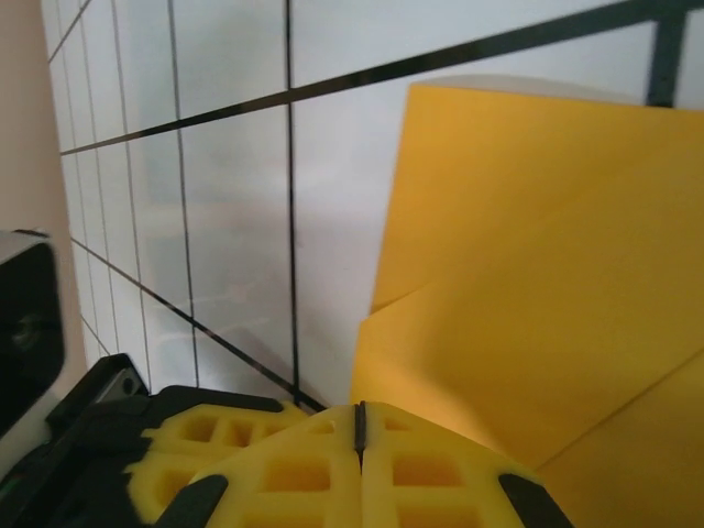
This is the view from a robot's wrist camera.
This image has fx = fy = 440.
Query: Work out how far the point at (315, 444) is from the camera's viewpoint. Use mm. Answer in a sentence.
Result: The z-distance from the camera to the point at (315, 444) is 72 millimeters.
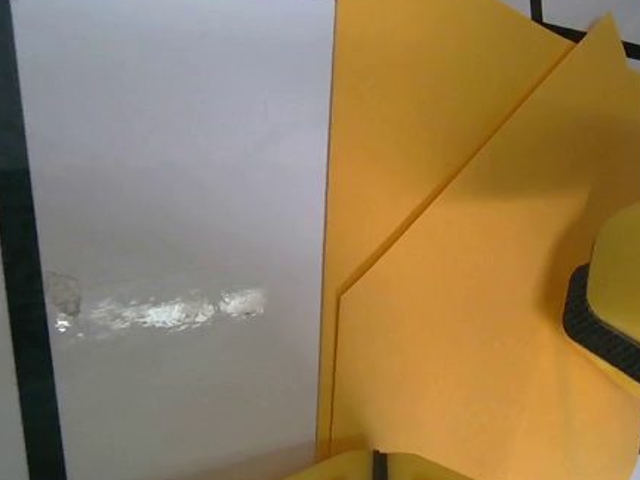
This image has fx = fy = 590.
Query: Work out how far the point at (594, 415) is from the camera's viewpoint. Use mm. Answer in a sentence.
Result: The z-distance from the camera to the point at (594, 415) is 127 millimeters.
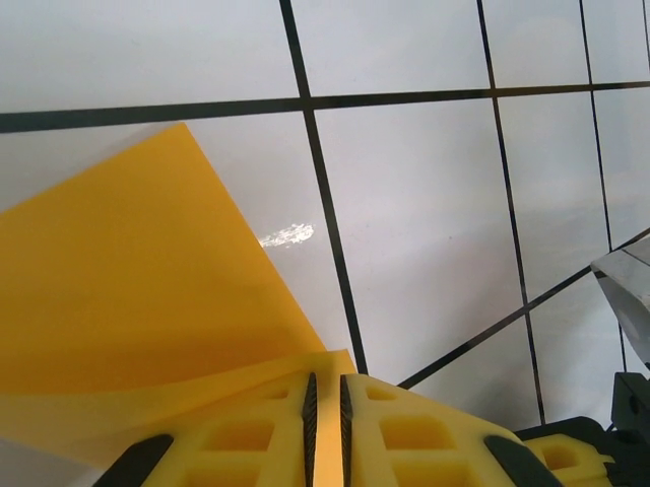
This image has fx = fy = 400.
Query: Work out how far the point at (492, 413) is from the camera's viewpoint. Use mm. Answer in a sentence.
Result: The z-distance from the camera to the point at (492, 413) is 173 millimeters.
